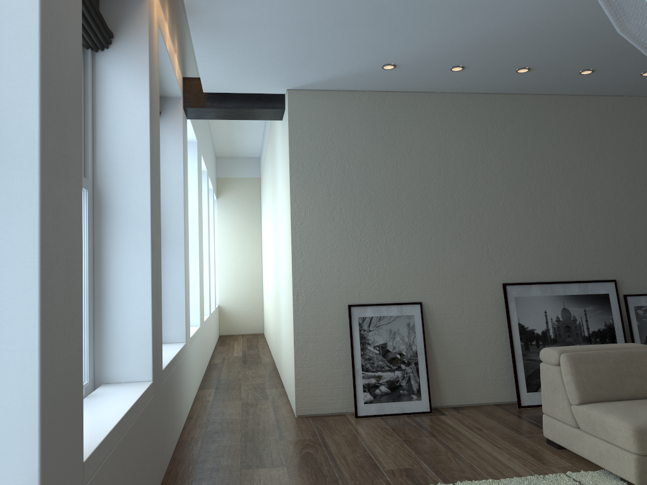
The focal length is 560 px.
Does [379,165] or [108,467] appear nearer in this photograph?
[108,467]

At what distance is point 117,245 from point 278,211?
138 inches

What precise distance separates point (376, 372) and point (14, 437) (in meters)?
3.86

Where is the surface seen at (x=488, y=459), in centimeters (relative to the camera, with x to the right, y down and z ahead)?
(111, 146, 376)

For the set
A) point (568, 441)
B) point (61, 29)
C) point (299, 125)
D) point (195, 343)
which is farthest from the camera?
point (195, 343)

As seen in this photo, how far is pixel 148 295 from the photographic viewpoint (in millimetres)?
3292

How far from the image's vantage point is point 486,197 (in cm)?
541

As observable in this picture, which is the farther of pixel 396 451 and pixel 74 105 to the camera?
pixel 396 451

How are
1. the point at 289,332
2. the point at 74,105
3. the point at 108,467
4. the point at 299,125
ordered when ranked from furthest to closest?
the point at 289,332, the point at 299,125, the point at 108,467, the point at 74,105

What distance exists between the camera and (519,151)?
18.0ft

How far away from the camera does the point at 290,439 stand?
4.35 m

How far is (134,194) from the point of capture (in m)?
3.32

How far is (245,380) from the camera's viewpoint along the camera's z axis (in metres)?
6.87

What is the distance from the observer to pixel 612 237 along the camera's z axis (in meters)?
5.58

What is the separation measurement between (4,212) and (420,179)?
4.27 m

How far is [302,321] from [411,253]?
47.1 inches

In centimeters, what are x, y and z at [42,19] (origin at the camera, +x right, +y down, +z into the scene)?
(-77, -61, 153)

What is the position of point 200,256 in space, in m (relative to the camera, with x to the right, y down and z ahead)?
(-1.58, 0.18, 7.20)

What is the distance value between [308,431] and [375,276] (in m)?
1.51

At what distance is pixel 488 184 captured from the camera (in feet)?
17.8

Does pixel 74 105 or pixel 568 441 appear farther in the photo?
pixel 568 441

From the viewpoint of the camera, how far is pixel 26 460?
145 centimetres

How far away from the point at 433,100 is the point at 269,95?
159 centimetres
